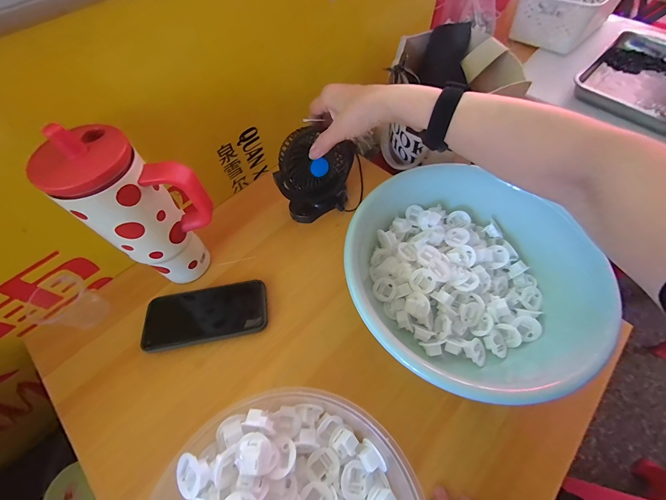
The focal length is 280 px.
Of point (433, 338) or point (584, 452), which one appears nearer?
point (433, 338)

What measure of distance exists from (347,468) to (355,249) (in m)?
0.23

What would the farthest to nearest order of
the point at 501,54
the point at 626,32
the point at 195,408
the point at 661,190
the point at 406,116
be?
1. the point at 626,32
2. the point at 501,54
3. the point at 195,408
4. the point at 406,116
5. the point at 661,190

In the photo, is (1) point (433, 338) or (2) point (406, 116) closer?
(2) point (406, 116)

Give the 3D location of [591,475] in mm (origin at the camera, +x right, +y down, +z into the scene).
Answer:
(668, 582, 730)

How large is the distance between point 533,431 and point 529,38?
99.2 centimetres

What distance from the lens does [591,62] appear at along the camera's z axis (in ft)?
2.35

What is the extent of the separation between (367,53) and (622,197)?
0.58m

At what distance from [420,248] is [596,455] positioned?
865mm

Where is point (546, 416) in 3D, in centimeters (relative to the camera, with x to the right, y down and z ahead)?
(24.8, 19.3, 32.7)

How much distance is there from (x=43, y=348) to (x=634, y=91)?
130.5cm

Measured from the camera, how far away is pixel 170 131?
21.53 inches

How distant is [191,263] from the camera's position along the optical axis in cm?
40.9

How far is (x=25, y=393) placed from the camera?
45.0cm

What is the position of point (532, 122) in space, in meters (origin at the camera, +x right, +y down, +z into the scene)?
(0.176, -0.112, 0.249)

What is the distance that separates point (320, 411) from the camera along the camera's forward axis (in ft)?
0.98

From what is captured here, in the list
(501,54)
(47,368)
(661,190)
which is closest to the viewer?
(661,190)

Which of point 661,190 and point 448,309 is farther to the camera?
point 448,309

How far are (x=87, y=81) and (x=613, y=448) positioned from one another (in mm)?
1410

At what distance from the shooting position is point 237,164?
484mm

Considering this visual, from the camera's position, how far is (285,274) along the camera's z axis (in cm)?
44.5

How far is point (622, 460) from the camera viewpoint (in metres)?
0.73

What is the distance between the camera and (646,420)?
0.75 meters
